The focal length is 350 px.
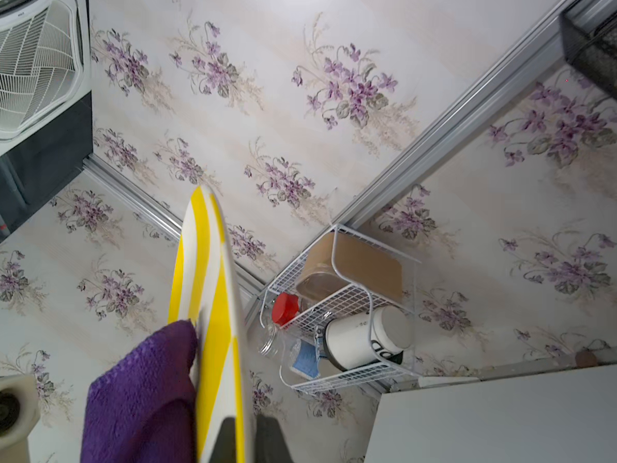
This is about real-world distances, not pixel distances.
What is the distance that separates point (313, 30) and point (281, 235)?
1.277 feet

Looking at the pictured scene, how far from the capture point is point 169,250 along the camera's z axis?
0.841 meters

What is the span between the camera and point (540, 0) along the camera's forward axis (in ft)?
1.244

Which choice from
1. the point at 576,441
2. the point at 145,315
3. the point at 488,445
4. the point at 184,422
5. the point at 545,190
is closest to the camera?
the point at 184,422

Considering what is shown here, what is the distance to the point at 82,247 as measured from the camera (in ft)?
2.411

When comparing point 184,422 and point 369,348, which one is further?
point 369,348

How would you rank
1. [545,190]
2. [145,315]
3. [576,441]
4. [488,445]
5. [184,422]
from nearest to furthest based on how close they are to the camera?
[184,422] < [545,190] < [576,441] < [488,445] < [145,315]

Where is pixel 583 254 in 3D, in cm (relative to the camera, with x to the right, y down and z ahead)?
(35.0, 2.9, 53.3)

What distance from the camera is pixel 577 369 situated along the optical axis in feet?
1.945

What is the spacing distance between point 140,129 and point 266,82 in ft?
1.084

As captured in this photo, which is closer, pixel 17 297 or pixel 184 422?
pixel 184 422

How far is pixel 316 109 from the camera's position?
0.534 metres

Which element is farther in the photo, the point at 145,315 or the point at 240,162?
the point at 145,315

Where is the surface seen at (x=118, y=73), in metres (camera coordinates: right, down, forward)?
(-0.364, -0.283, 0.612)

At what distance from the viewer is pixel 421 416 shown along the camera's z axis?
0.774 meters

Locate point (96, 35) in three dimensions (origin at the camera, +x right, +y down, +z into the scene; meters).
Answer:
(-0.383, -0.331, 0.572)

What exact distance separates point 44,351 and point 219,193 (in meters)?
0.474

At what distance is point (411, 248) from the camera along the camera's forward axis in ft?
2.111

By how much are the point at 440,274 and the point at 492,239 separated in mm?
110

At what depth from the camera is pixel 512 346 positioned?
2.253ft

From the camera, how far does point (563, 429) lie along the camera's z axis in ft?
1.810

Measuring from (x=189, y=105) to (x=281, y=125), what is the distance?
18.4 cm

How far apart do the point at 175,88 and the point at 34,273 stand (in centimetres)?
48.9
